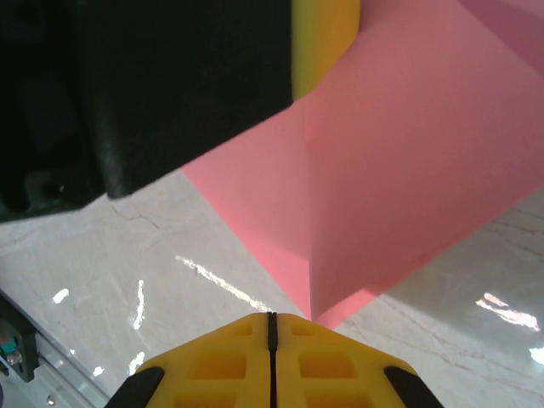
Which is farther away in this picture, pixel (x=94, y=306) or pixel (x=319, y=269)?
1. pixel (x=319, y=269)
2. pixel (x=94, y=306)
2. pixel (x=94, y=306)
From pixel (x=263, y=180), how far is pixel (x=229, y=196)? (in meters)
0.017 meters.
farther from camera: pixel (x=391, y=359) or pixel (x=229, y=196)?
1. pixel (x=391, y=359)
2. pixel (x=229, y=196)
2. pixel (x=229, y=196)
